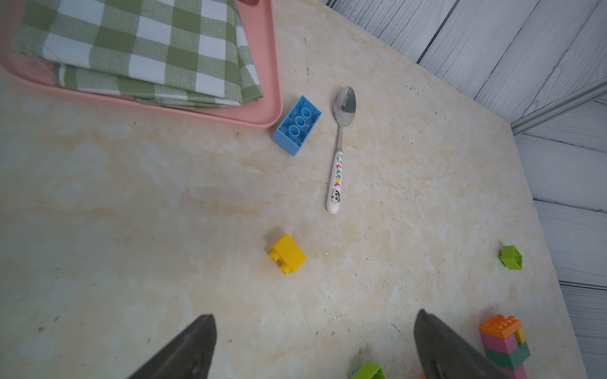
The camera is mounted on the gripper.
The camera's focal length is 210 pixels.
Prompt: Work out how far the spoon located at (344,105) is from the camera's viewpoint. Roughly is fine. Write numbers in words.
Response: thirty centimetres

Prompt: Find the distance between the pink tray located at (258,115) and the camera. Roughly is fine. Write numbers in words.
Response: twenty-five centimetres

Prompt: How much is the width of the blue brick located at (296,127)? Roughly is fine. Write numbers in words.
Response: three centimetres

